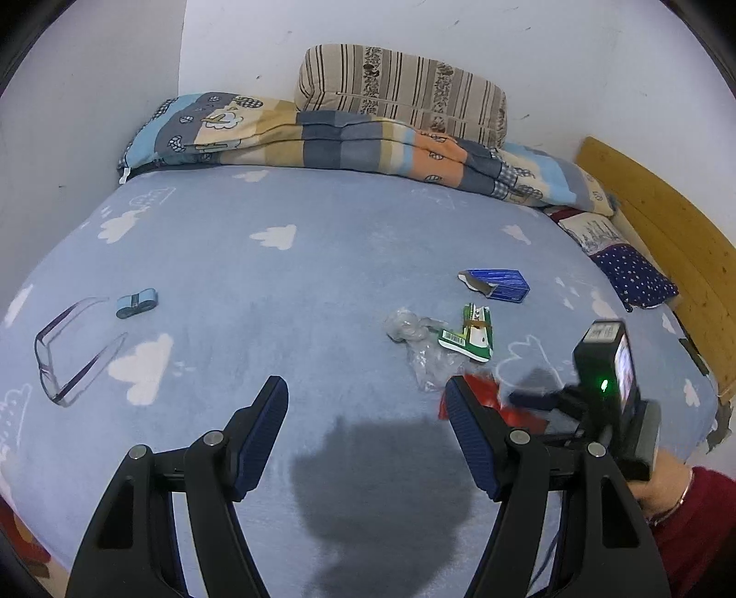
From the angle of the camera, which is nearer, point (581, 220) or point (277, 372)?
point (277, 372)

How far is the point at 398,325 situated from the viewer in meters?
0.32

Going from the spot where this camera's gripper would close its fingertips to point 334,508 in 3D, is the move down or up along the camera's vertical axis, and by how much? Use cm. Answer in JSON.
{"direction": "down", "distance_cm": 13.2}

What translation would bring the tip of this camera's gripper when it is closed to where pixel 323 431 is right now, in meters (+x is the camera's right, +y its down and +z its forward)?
(-0.040, 0.078, 0.106)

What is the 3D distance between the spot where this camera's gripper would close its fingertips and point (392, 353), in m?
0.19

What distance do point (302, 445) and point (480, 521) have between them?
18.1cm

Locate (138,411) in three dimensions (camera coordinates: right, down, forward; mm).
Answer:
(-230, 105, 200)

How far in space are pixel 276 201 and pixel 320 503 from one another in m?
0.53

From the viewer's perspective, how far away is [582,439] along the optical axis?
0.15 meters

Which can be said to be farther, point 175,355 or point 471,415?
point 175,355

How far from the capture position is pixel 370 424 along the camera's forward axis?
25.0cm

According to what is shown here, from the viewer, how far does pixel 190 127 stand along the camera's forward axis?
54.6 cm

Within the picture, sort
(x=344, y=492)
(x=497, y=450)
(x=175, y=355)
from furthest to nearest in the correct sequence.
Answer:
(x=175, y=355), (x=344, y=492), (x=497, y=450)

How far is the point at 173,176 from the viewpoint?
590 mm

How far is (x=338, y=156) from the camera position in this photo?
69.0cm

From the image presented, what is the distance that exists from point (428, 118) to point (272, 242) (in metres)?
0.76

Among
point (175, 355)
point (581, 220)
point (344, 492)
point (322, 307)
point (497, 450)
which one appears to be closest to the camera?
point (497, 450)

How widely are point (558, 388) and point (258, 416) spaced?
38.0cm

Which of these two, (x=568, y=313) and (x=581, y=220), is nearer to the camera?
(x=568, y=313)

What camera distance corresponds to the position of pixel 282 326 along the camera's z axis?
314mm

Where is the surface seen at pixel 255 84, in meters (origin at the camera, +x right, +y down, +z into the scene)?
(-0.427, -0.847, 0.764)

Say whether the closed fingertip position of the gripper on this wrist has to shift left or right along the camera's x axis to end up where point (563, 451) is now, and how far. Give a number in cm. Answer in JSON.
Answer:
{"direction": "right", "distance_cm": 5.8}

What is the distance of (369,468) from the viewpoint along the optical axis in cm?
21.9

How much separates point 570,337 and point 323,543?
46.5cm

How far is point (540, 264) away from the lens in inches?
21.85

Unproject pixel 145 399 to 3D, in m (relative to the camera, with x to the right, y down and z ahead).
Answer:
(-0.226, 0.095, 0.211)

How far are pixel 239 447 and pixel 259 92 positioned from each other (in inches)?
46.71
